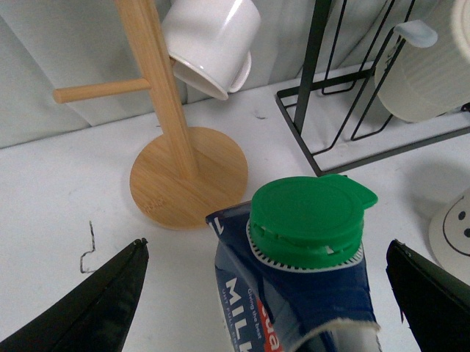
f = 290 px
Q: Find: distance between gripper tips and the cup near (209,34).
A: 0.16 m B: 0.33 m
A: A
